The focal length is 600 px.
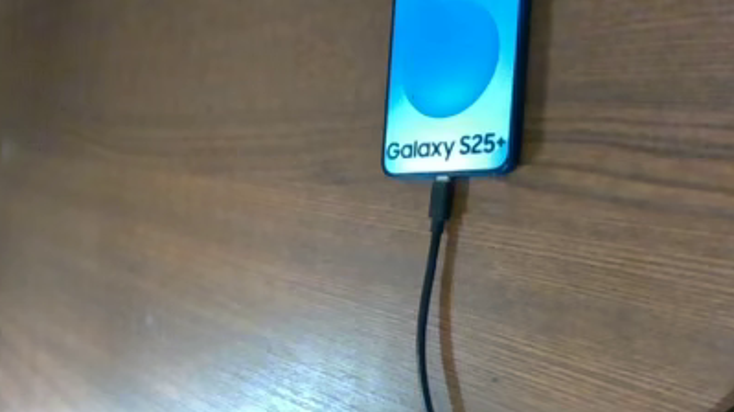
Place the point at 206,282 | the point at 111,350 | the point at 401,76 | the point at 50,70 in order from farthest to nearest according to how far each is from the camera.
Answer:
1. the point at 50,70
2. the point at 111,350
3. the point at 206,282
4. the point at 401,76

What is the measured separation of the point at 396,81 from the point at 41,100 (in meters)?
0.51

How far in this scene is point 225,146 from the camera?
16.53 inches

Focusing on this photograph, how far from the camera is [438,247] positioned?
0.958 feet

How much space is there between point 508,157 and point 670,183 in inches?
2.56

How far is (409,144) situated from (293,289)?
11.9 centimetres

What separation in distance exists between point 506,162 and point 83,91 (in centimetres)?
47.4

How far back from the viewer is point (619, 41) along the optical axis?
24.8 centimetres

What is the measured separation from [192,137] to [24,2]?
0.43m

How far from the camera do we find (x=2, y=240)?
70.3cm

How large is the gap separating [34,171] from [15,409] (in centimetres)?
26.6

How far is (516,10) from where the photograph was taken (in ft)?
0.89

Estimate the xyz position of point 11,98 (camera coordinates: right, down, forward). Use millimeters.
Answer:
(-431, -130, 720)

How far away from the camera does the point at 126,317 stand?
1.608 ft

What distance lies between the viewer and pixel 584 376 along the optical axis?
0.24 meters

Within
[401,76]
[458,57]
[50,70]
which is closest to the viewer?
[458,57]

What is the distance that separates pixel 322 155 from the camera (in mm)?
354

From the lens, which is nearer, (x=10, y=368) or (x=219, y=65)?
(x=219, y=65)

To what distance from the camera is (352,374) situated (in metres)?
0.32

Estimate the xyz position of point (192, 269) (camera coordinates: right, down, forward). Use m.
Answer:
(-0.128, 0.047, 0.432)

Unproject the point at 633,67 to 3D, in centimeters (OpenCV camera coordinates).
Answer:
(10.5, -5.5, 24.3)

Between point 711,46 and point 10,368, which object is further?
point 10,368

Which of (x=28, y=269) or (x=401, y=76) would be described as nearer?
(x=401, y=76)
